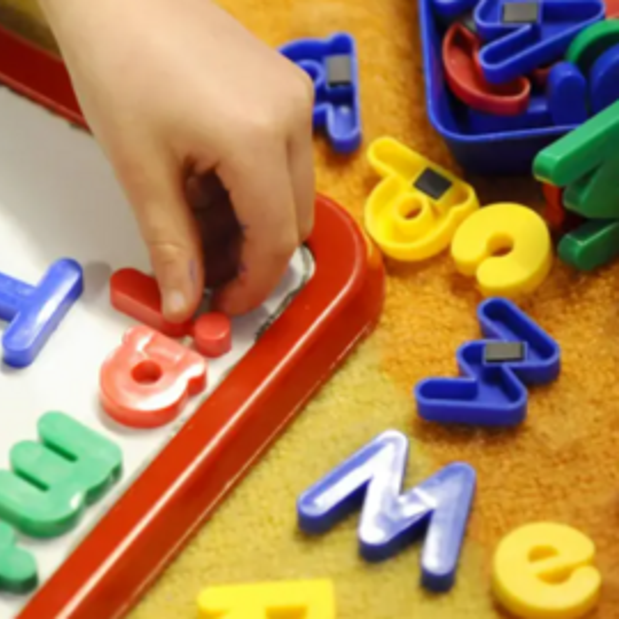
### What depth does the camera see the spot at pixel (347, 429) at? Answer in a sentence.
In camera coordinates, the spot at pixel (347, 429) has a depth of 46.7 cm.

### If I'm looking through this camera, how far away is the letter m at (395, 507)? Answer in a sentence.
The distance from the camera to the letter m at (395, 507) comes out to 44.1 cm.

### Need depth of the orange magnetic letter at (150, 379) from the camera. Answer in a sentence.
The image puts the orange magnetic letter at (150, 379) at a depth of 47.4 cm.

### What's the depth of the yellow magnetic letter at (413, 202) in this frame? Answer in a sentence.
The camera sees the yellow magnetic letter at (413, 202) at a depth of 50.5 cm.

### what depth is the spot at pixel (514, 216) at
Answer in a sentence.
The spot at pixel (514, 216) lies at roughly 49.2 cm from the camera.

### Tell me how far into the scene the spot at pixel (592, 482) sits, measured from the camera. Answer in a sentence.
The spot at pixel (592, 482) appears at a camera distance of 44.6 cm.

